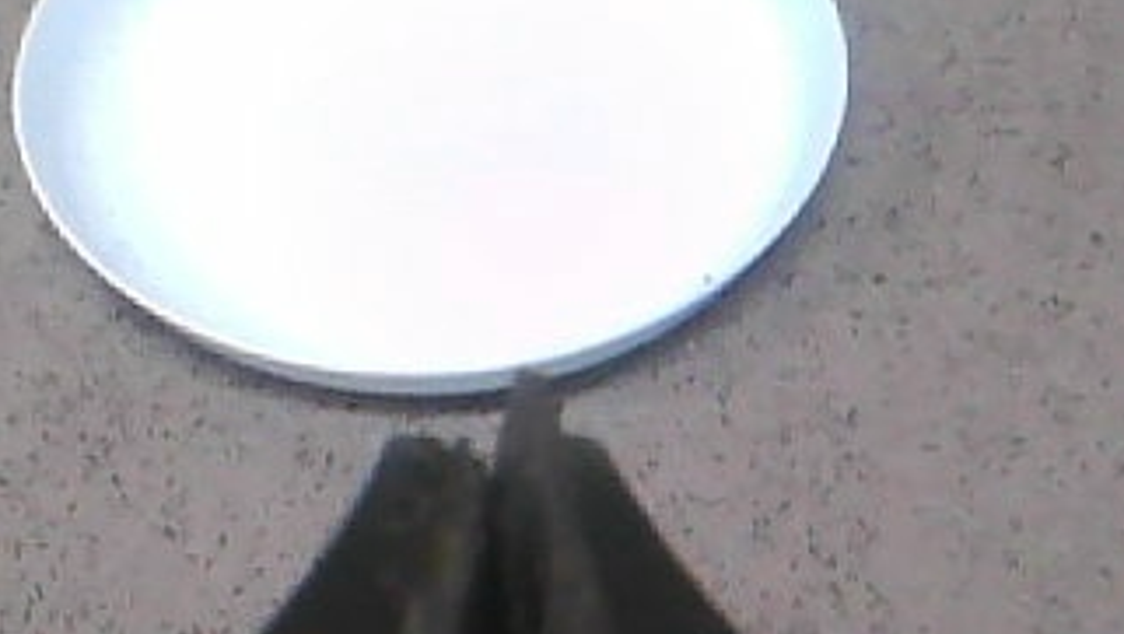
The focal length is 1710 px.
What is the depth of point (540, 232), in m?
0.37
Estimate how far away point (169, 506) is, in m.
0.33
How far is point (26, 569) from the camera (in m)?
0.32
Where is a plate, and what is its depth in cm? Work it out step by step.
Position in the image: (414, 96)
Endpoints: (15, 98), (842, 98)
Apparent size = 842 - 15 = 827 px
True size ≈ 18.0 cm
Depth = focal length × true size / apparent size = 1710 × 18.0 / 827 = 37.2 cm
